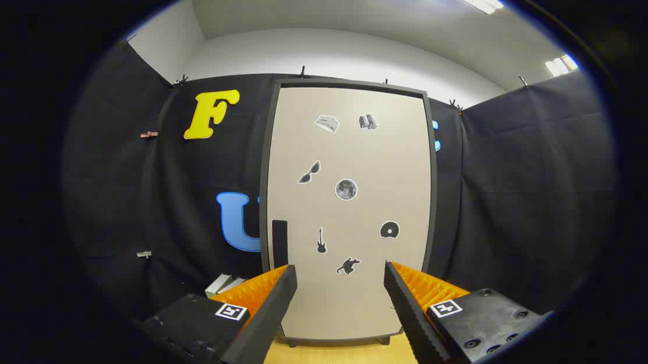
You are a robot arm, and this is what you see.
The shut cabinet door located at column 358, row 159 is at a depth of 14 in.
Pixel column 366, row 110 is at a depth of 15 in.
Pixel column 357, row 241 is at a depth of 14 in.
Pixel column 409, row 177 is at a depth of 14 in.
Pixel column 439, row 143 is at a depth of 39 in.
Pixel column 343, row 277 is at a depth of 14 in.
